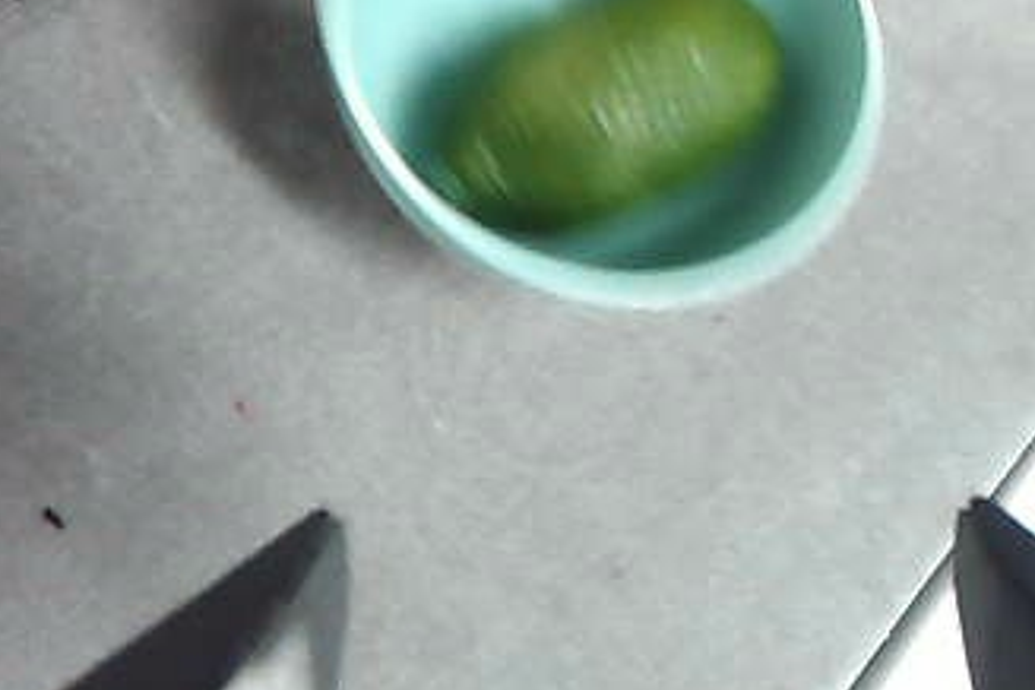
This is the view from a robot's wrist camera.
More than 10 centimeters wide: is that true of the dull green avocado? (yes/no)
No
Can u tell how long the dull green avocado is
Measure in centimeters.
9.0 centimeters
Estimate depth: the dull green avocado. Measure in centimeters.
33.9 centimeters
